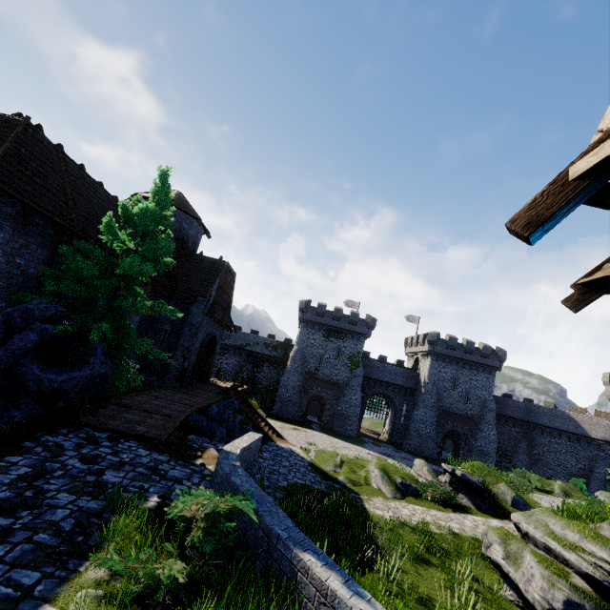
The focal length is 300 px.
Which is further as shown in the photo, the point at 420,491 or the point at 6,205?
the point at 420,491

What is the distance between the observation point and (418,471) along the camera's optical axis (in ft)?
61.5

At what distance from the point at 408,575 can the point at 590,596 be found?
4307mm

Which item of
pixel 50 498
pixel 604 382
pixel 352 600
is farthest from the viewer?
pixel 604 382

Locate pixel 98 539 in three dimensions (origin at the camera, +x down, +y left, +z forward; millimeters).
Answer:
(3430, 3013, 4453)

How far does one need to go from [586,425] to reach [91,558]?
5377 cm

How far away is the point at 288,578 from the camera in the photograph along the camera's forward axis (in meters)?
4.43

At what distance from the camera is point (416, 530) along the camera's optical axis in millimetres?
11977

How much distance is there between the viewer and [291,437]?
30.6 m

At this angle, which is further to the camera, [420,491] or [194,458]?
[420,491]

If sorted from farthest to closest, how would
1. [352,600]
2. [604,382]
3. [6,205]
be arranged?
[604,382] > [6,205] > [352,600]

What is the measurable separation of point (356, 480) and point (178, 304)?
15.0 m

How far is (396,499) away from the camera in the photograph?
14.6 m

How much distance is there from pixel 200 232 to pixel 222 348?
27069 mm

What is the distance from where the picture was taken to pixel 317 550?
462 centimetres

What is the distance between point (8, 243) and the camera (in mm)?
9617

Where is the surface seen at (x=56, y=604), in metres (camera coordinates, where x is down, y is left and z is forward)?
(3.41, 2.82, 3.47)

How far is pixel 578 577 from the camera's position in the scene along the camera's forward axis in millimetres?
8000

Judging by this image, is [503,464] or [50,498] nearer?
[50,498]

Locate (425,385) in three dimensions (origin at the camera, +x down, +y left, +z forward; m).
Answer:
(11.82, -17.69, 44.75)

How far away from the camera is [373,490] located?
1542 centimetres

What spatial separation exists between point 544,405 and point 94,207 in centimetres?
6028

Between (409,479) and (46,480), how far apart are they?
16126 mm
